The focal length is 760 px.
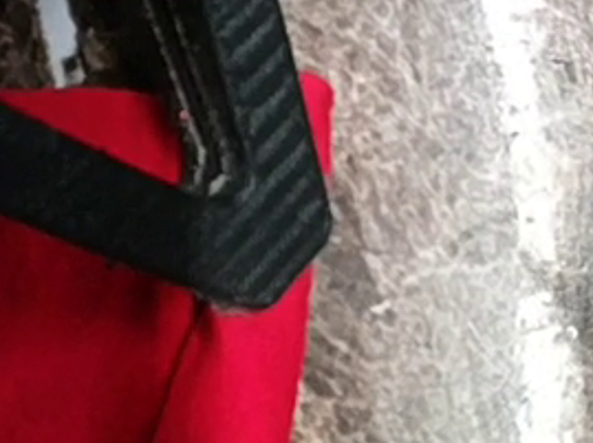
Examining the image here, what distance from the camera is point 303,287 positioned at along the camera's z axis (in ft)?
0.33

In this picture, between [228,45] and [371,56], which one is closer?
[228,45]

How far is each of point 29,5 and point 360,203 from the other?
0.06 metres

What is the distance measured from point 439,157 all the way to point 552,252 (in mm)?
21

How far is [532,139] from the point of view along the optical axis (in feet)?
0.35

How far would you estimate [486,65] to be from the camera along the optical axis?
108mm

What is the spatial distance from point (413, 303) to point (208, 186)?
0.119ft

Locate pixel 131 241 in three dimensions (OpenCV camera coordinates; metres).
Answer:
(-0.017, 0.002, 0.077)

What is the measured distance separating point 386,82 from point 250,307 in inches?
1.56

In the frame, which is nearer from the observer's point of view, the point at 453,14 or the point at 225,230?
the point at 225,230

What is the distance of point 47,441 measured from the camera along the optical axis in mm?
100

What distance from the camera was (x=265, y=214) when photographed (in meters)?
0.09

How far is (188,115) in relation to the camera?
0.289 ft

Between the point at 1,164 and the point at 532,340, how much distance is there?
7.6 cm

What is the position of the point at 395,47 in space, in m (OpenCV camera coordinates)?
(0.015, -0.025, 0.108)

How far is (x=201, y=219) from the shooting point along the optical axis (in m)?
0.08

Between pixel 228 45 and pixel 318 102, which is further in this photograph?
pixel 318 102

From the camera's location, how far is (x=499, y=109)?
0.351 feet

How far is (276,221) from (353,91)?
3.0 centimetres

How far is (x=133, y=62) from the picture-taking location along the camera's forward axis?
0.11 metres

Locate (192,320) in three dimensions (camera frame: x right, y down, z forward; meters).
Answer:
(-0.013, 0.013, 0.098)
